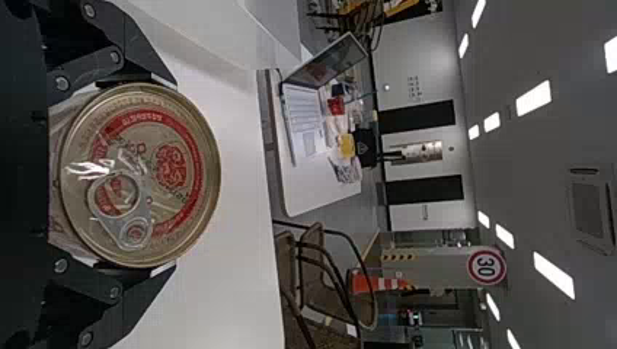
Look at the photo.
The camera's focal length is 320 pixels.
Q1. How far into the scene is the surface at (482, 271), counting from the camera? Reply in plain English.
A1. The estimated depth of the surface at (482, 271) from the camera is 385.6 centimetres.

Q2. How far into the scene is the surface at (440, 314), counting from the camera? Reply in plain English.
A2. The estimated depth of the surface at (440, 314) from the camera is 731.8 centimetres.

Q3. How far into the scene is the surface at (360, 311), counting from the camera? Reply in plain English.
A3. The estimated depth of the surface at (360, 311) from the camera is 165.4 centimetres.

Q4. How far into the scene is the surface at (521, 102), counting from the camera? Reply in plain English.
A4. The estimated depth of the surface at (521, 102) from the camera is 446.6 centimetres.

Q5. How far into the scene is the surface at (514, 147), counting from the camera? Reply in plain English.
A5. The estimated depth of the surface at (514, 147) from the camera is 484.8 centimetres.

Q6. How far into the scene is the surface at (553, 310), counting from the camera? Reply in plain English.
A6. The estimated depth of the surface at (553, 310) from the camera is 402.1 centimetres.

